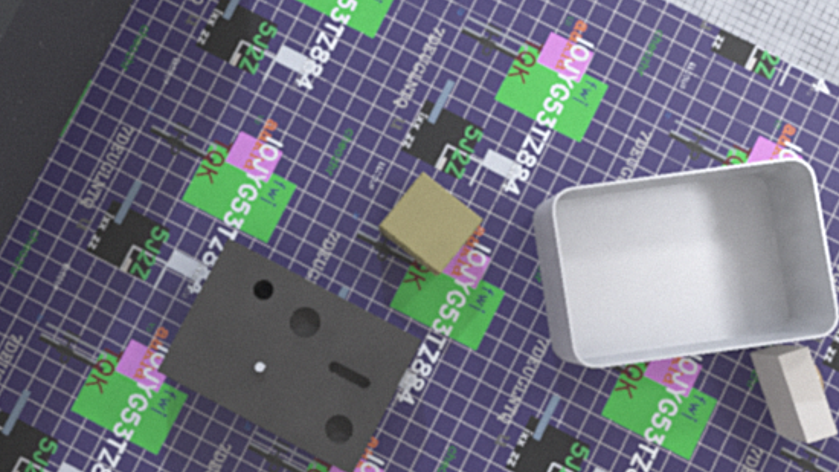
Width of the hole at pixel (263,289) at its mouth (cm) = 1.7
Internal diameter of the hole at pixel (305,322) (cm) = 2.6
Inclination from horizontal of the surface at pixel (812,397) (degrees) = 0
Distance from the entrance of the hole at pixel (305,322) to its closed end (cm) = 1.0
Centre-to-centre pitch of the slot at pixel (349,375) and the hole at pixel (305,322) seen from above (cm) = 5.7
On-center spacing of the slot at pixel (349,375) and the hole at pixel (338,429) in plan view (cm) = 4.5
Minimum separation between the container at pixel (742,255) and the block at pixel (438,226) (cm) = 5.0
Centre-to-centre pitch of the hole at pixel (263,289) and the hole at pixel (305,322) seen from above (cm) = 4.4
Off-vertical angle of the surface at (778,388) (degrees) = 0
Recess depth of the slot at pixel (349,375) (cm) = 0.9
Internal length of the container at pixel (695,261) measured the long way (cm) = 21.0
